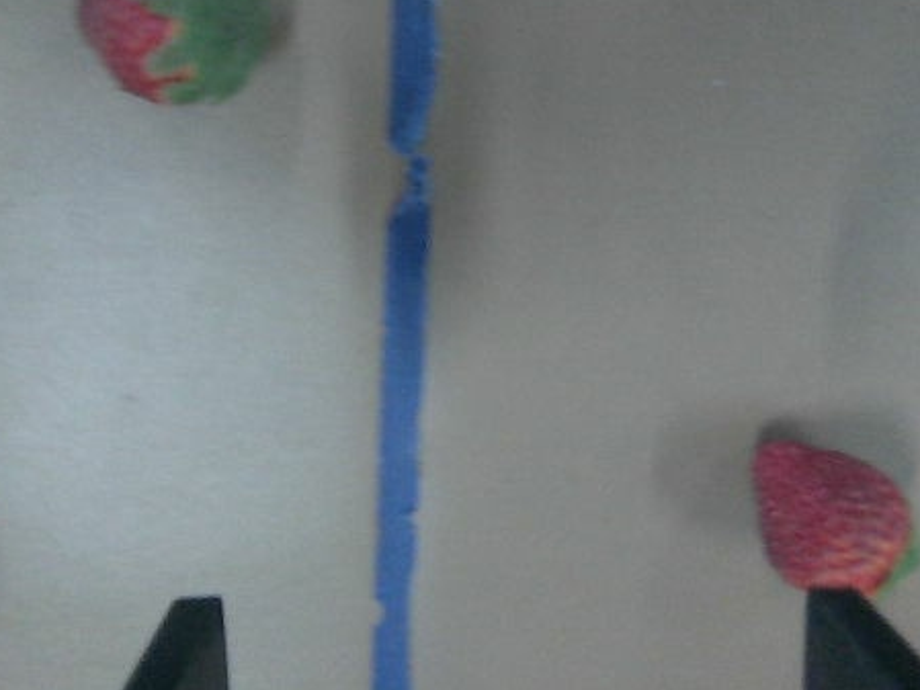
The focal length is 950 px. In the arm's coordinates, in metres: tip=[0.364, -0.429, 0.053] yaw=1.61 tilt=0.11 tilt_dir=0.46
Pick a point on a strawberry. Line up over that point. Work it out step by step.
Strawberry: pixel (173, 11)
Where the gripper would land: (480, 469)
Offset right in the image: about -0.054 m
Offset up in the image: about 0.101 m
Image right, in the arm's axes = (cos(yaw), sin(yaw)) = (cos(1.61), sin(1.61)) = (-0.039, 0.999)
Image up, in the arm's axes = (-sin(yaw), cos(yaw)) = (-0.999, -0.039)
Move = offset right * image right + offset up * image up = -0.054 * (-0.039, 0.999) + 0.101 * (-0.999, -0.039) = (-0.099, -0.058) m
New position = tip + move = (0.364, -0.429) + (-0.099, -0.058) = (0.265, -0.487) m
Length of the move = sqrt((-0.099)^2 + (-0.058)^2) = 0.115 m
Lined up before the move (within 0.02 m)? 0.115 >= 0.02, so no
